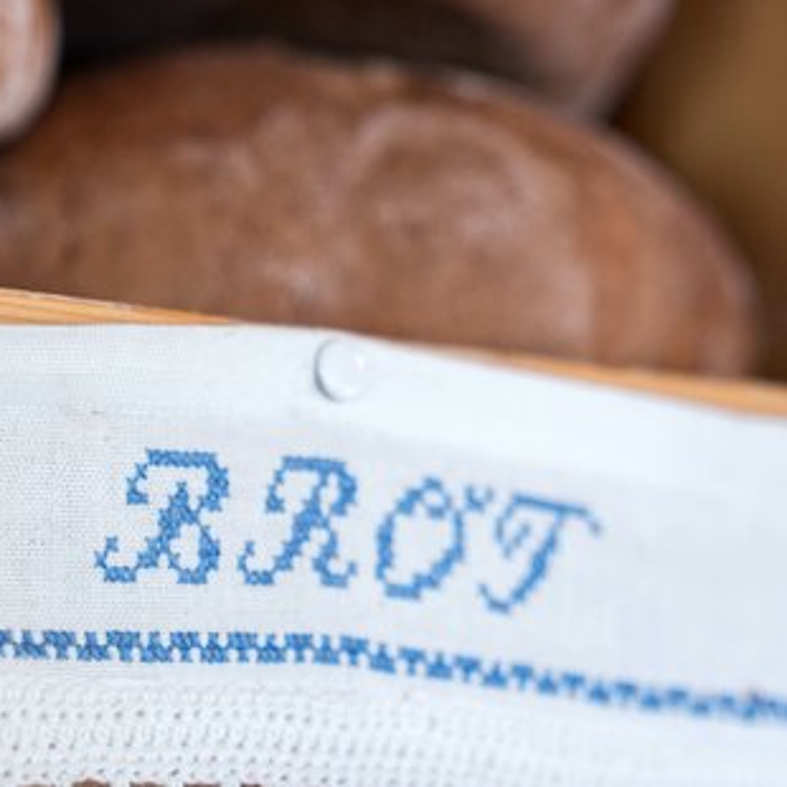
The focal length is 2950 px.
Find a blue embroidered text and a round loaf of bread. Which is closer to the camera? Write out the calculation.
Blue embroidered text: at (323, 531), depth ≈ 67.8 cm
Round loaf of bread: at (341, 214), depth ≈ 80.6 cm
Depths: 67.8 < 80.6
Closer: blue embroidered text
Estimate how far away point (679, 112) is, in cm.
102.5
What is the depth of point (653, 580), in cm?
73.1
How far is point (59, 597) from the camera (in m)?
0.652
